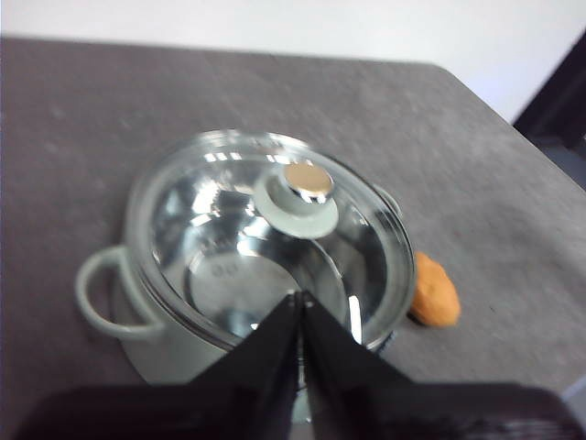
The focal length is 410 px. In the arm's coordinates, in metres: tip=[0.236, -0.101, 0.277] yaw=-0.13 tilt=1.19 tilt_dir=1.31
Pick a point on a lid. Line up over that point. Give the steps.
Lid: pixel (243, 220)
Where the gripper would land: below the image
Offset right in the image: about 0.001 m
Offset up in the image: about 0.239 m
Image right, in the arm's axes = (cos(yaw), sin(yaw)) = (cos(-0.13), sin(-0.13)) = (0.992, -0.130)
Image up, in the arm's axes = (-sin(yaw), cos(yaw)) = (0.130, 0.992)
Move = offset right * image right + offset up * image up = 0.001 * (0.992, -0.130) + 0.239 * (0.130, 0.992) = (0.032, 0.237) m
Target = tip + move = (0.236, -0.101) + (0.032, 0.237) = (0.268, 0.136) m
Distance to move = sqrt(0.032^2 + 0.237^2) = 0.239 m
Lined up already (within 0.02 m)? 0.239 >= 0.02, so no
